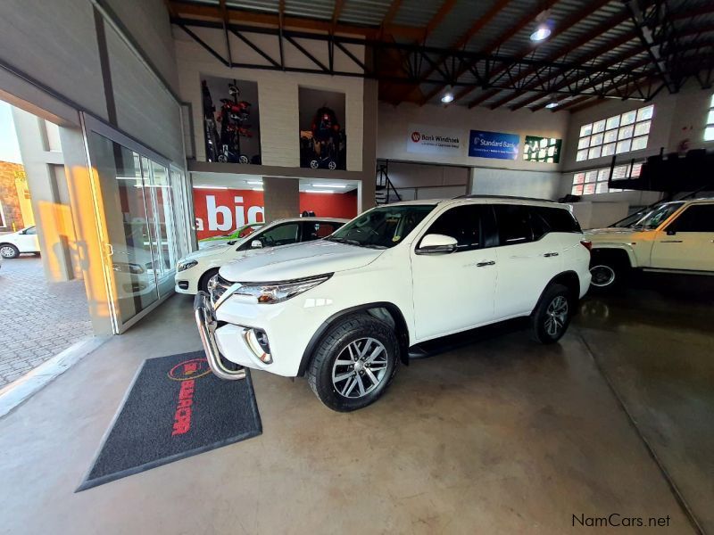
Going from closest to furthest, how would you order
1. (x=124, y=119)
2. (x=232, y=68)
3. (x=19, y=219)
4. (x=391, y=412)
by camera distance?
(x=391, y=412), (x=124, y=119), (x=232, y=68), (x=19, y=219)

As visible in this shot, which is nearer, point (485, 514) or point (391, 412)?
point (485, 514)

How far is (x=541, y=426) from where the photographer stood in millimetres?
2180

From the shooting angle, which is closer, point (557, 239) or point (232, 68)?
point (557, 239)

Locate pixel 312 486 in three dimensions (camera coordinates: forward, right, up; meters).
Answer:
(1.69, -0.25, -1.26)

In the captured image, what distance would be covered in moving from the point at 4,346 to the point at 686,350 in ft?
25.6

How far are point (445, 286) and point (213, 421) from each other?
209 centimetres

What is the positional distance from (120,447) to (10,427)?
3.10 feet

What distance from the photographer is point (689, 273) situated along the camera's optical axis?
17.2 feet

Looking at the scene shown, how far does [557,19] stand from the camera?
8.09m

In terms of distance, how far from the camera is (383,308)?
2434 mm

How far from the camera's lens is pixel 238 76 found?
7.97m

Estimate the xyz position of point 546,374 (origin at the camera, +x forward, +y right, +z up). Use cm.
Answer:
(289, 187, -105)

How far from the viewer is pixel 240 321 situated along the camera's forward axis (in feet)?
6.58

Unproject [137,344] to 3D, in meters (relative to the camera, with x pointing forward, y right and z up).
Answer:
(3.45, -2.57, -0.91)

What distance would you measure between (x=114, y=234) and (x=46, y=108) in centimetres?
150

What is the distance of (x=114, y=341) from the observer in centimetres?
352

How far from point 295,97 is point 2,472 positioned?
8.95 m

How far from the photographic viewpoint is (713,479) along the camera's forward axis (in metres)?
1.77

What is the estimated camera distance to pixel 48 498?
5.21 feet

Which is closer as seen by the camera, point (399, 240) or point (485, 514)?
point (485, 514)

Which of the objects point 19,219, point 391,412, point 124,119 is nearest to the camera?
point 391,412

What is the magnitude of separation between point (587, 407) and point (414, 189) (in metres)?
17.1
